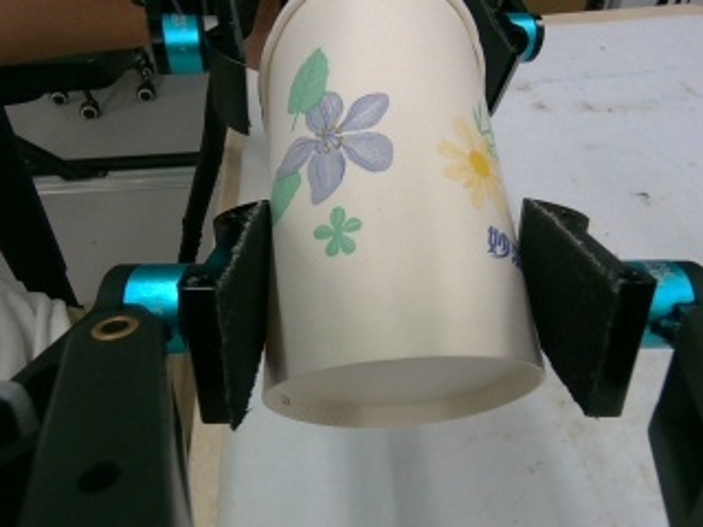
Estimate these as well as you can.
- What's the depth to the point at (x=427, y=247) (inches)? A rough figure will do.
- Maybe 3 inches.
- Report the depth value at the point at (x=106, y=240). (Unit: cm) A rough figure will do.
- About 121 centimeters from the camera.
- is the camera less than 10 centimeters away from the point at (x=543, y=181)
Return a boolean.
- false
